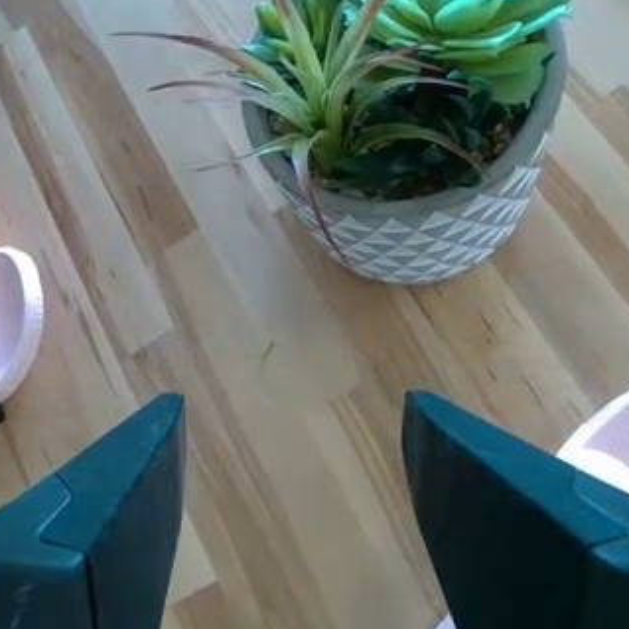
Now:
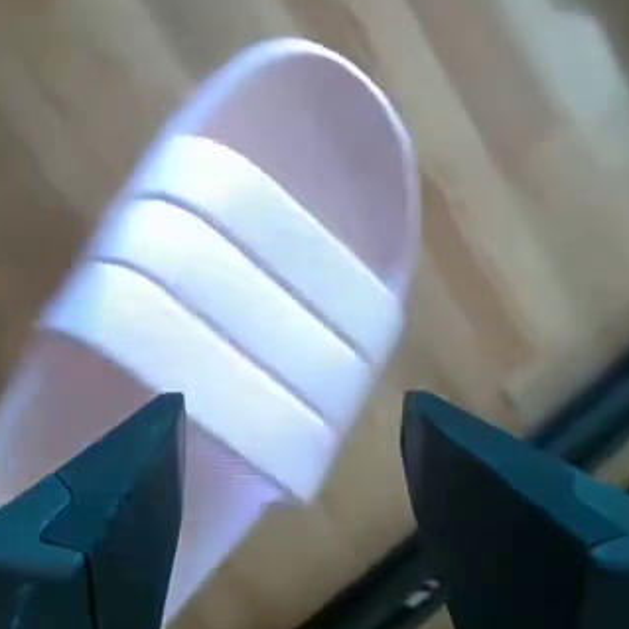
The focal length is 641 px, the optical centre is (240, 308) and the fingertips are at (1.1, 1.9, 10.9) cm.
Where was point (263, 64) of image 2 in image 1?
out of view
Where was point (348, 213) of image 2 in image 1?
out of view
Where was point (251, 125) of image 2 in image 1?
[628, 442]
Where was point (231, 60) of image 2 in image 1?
[617, 398]
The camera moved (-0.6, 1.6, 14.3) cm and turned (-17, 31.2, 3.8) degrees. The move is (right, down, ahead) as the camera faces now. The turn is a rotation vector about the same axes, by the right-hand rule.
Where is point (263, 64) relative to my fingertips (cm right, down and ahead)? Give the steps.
Match in image 1: out of view, so can't triangulate
Depth by eye ≈ 20.0 cm
Right of the camera = (x - centre x) · depth / focal length = (263 - 240) · 20.0 / 641 = 0.7 cm
Down from the camera = (y - centre y) · depth / focal length = (64 - 308) · 20.0 / 641 = -7.6 cm
Offset = (right, down, depth) - fingertips = (0.7, -7.6, 20.0) - (1.1, 1.9, 10.9) = (-0.4, -9.5, 9.1) cm
Between the fingers? no
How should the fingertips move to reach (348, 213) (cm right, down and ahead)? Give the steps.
Match in image 1: out of view, so can't triangulate
Depth by eye ≈ 21.9 cm
Right of the camera = (x - centre x) · depth / focal length = (348 - 240) · 21.9 / 641 = 3.7 cm
Down from the camera = (y - centre y) · depth / focal length = (213 - 308) · 21.9 / 641 = -3.2 cm
Offset = (right, down, depth) - fingertips = (3.7, -3.2, 21.9) - (1.1, 1.9, 10.9) = (2.6, -5.1, 11.0) cm
Between the fingers? no
